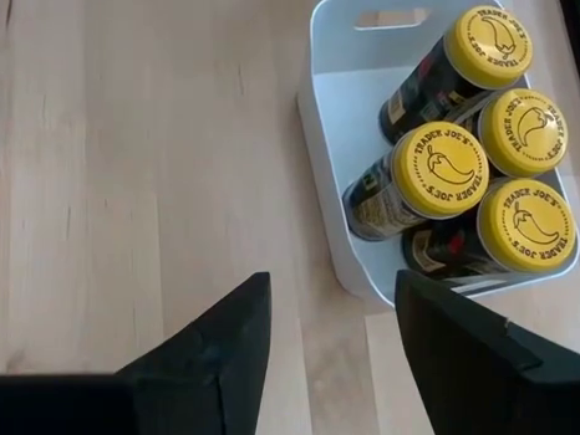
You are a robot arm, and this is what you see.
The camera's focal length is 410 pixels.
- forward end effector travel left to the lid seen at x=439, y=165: 103 mm
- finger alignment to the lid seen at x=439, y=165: 62 mm right and 12 mm up
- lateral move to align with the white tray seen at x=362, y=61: 44 mm right
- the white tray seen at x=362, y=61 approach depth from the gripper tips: 248 mm
